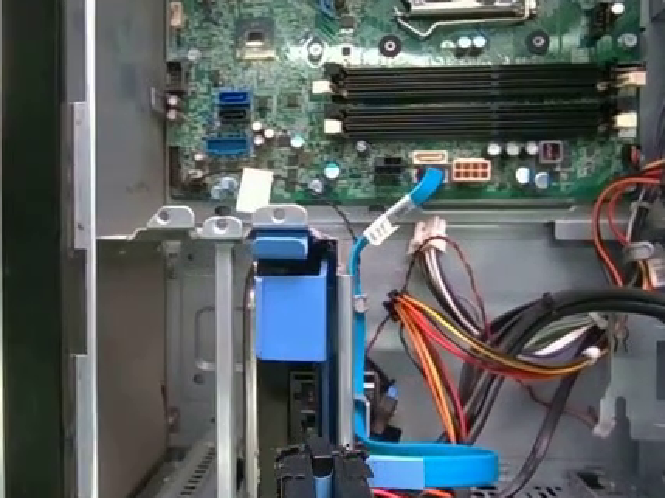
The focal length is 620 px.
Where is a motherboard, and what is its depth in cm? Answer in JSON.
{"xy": [379, 25], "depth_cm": 32.6}
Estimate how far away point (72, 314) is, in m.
0.19
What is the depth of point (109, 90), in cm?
26.7
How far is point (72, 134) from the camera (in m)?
0.19
